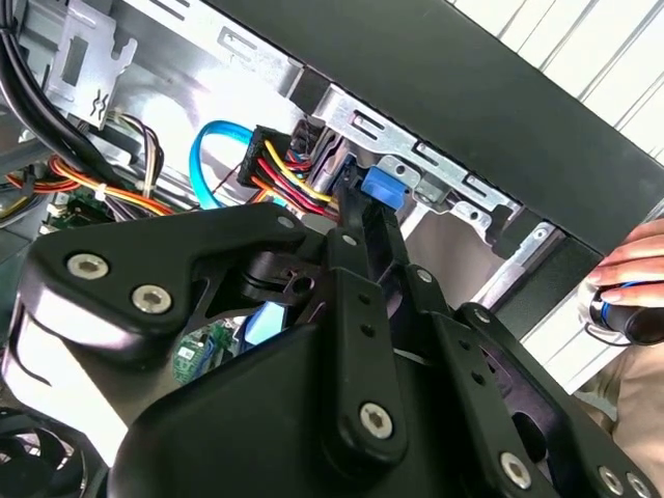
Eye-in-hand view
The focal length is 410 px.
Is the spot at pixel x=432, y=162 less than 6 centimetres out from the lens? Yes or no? No.
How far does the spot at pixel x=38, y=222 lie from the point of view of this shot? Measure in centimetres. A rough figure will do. ~33 centimetres.
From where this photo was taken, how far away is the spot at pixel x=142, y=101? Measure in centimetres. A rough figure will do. ~29 centimetres.
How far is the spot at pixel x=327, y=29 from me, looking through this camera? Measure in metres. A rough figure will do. ~0.12 metres.
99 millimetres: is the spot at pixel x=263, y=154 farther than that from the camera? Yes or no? Yes.
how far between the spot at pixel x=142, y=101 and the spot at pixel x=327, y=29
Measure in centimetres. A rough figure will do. ~22 centimetres.
